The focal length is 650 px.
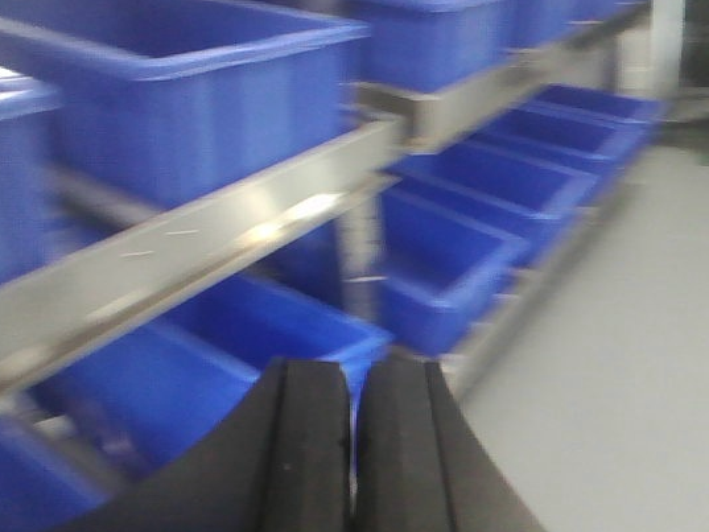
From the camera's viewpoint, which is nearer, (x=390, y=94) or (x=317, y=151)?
(x=317, y=151)

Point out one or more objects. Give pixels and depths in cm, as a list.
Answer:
- steel shelf rail (190, 251): 68.5 cm

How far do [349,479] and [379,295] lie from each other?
1177mm

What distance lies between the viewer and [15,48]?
2.238 feet

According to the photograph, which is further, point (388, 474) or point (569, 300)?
point (569, 300)

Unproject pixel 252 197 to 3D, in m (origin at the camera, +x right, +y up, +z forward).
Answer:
(-0.117, 0.079, 0.743)

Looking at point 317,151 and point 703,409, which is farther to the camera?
point 703,409

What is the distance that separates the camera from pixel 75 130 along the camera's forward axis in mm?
702

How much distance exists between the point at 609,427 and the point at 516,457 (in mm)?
247

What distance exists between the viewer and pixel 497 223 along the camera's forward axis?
1.630 meters

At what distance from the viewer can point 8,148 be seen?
0.505m

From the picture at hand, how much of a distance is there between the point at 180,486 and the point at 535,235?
4.938 ft

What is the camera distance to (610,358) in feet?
5.925

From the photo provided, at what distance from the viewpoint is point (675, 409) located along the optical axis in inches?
63.13

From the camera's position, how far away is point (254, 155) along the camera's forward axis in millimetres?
751

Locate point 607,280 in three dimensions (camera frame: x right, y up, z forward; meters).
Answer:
(0.833, -0.047, 2.186)

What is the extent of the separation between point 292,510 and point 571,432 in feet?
5.260

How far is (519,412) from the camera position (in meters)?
1.636
